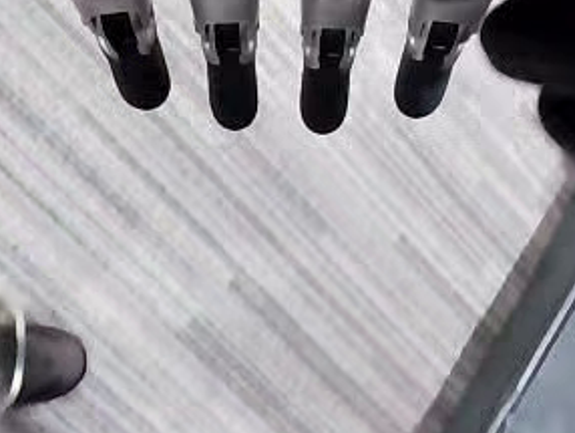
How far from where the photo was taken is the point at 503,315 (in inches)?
29.73

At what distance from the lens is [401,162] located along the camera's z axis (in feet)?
2.471

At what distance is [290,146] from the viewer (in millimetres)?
689

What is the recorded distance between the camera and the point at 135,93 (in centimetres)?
16.0

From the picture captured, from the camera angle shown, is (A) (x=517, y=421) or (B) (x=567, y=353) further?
(B) (x=567, y=353)

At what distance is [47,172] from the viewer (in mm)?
565

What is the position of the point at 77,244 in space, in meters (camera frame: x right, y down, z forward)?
(-0.189, 0.026, 0.558)

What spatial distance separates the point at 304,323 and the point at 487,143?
383 millimetres

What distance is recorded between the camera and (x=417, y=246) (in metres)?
0.728

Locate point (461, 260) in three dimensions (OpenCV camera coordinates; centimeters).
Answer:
(21.8, 5.5, 75.3)

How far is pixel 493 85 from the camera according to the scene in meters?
0.870

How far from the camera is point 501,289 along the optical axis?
2.520ft

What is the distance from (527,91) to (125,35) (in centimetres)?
86.3

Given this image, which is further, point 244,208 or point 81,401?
point 244,208

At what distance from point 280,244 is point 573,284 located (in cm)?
31.7

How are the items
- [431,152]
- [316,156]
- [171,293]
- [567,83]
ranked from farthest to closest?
[431,152]
[316,156]
[171,293]
[567,83]

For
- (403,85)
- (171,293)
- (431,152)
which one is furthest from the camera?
(431,152)

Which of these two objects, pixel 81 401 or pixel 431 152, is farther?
pixel 431 152

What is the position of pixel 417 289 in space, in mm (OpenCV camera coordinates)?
(153, 85, 709)

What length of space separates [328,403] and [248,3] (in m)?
0.537

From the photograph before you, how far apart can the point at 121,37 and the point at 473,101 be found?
76.6 cm

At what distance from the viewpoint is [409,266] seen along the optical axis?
714 mm

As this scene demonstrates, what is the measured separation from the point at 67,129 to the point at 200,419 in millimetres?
297
